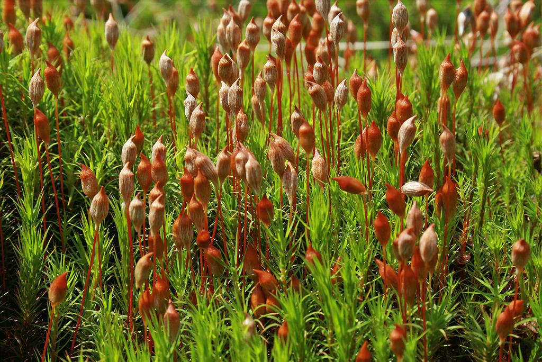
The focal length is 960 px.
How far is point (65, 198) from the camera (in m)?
0.201
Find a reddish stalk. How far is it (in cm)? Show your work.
Location: (86, 289)
Opposite edges: (70, 355), (97, 226)
Apparent span = √((97 − 70)² + (355 − 226)²) = 132 px
Physical span ≈ 2.3 cm
Distance = focal length × physical span ÷ apparent span = 960 × 2.3 ÷ 132 = 16.7 cm
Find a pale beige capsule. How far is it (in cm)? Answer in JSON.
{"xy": [290, 182], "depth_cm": 16.7}
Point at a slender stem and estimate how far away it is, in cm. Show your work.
Location: (41, 181)
Opposite edges: (35, 107), (45, 242)
Apparent span = √((45 − 35)² + (242 − 107)²) = 135 px
Physical span ≈ 2.6 cm
Distance = focal length × physical span ÷ apparent span = 960 × 2.6 ÷ 135 = 18.5 cm
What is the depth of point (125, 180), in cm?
15.8
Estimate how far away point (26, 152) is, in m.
0.189
